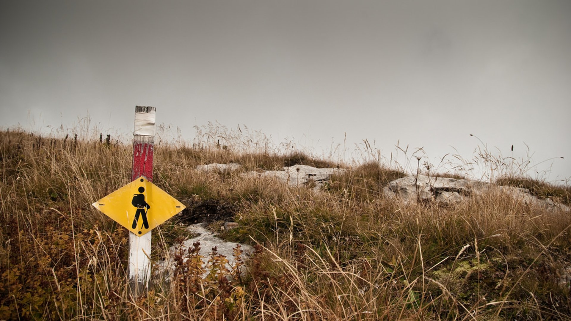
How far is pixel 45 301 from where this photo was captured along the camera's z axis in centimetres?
185

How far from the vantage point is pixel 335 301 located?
164 centimetres

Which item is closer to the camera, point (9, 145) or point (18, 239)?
point (18, 239)

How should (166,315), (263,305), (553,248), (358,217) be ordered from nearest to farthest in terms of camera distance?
(166,315) → (263,305) → (553,248) → (358,217)

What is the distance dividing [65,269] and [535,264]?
3.56 meters

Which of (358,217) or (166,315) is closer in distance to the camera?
(166,315)

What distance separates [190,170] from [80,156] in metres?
1.92

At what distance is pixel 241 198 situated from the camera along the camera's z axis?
13.6 ft

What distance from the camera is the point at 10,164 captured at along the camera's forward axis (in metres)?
5.11

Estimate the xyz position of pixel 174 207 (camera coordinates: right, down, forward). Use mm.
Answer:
(-860, 367, 2178)

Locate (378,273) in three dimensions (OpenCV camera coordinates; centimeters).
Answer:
(73, 89, 221)

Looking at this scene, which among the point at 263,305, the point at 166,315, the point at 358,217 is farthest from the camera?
the point at 358,217

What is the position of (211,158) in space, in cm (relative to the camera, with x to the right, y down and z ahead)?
(-195, -6, 742)

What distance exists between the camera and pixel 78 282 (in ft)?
5.03

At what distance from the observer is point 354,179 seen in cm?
556

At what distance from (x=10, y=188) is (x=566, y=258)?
6.50m

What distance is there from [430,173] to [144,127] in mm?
6966

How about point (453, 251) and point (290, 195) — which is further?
point (290, 195)

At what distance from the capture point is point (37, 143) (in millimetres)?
6234

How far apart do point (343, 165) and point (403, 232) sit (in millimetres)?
5299

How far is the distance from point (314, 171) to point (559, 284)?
4.89m

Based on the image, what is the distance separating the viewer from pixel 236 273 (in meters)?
2.12

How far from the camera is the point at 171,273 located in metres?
2.05
